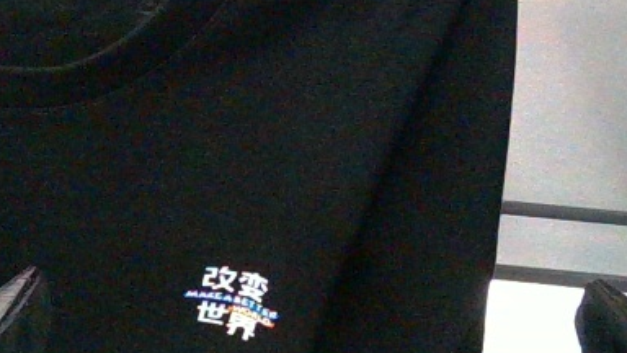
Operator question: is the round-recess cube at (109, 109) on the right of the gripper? Can't see any round-recess cube
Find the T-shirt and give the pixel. (216, 100)
